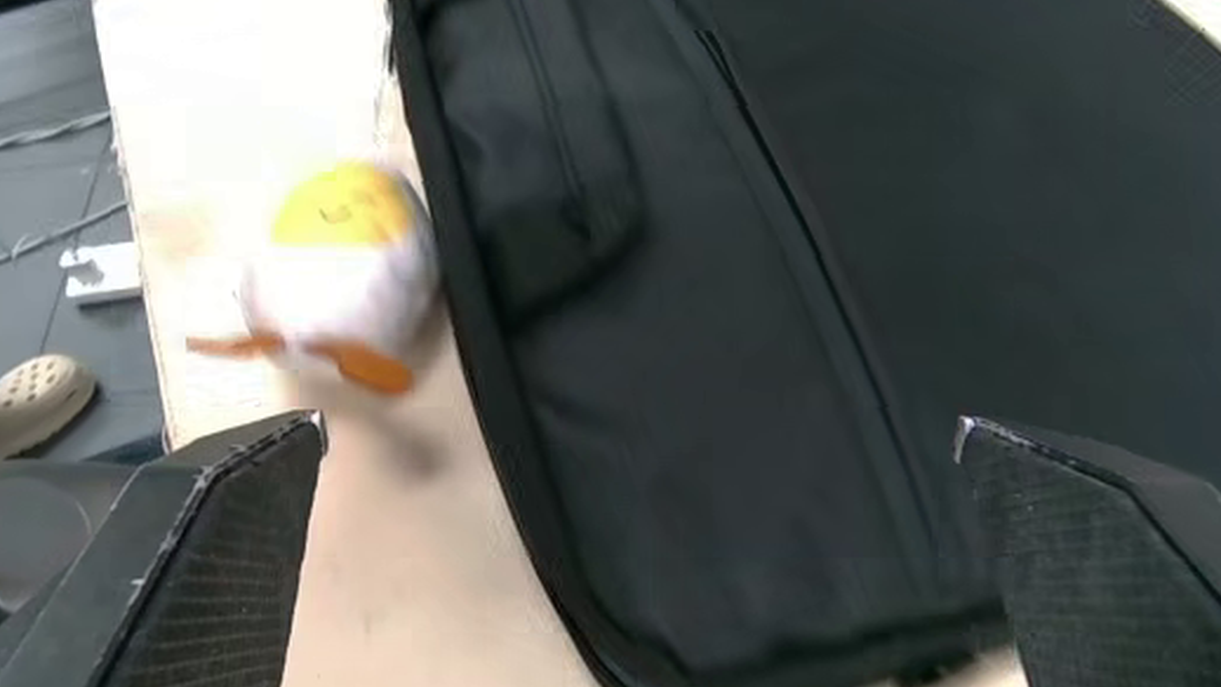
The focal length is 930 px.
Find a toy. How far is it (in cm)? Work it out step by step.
Location: (339, 285)
Edge pixels: (257, 251), (433, 290)
Size in the image = sqrt((433 - 257)^2 + (290 - 251)^2) = 180 px
Real size: about 5.2 cm
Distance from the camera = focal length * real size / size in the image = 930 * 5.2 / 180 = 26.9 cm
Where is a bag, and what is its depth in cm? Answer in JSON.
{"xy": [815, 158], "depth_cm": 30.2}
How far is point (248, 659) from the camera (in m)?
0.079
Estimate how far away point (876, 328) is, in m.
0.260
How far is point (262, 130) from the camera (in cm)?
33.8
